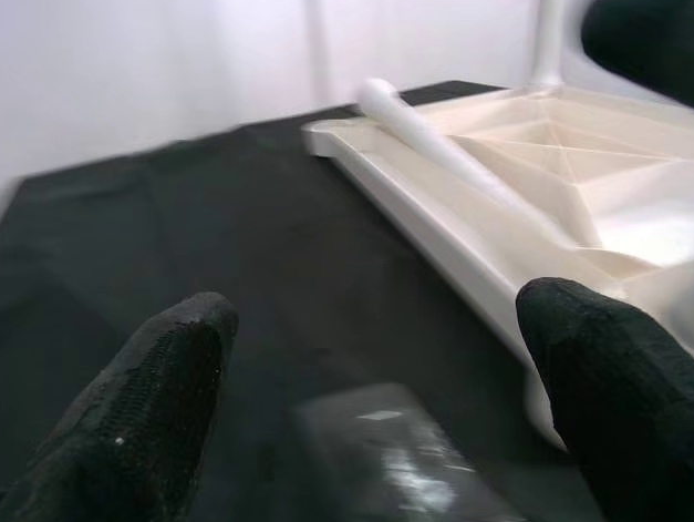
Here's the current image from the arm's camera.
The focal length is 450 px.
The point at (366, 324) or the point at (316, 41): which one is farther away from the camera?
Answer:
It would be the point at (316, 41).
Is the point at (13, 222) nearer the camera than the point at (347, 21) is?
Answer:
yes
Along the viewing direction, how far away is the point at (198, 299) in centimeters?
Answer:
It's roughly 9 centimetres from the lens.
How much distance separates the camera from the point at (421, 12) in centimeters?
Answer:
About 82 centimetres.
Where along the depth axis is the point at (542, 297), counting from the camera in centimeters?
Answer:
That's 9 centimetres.
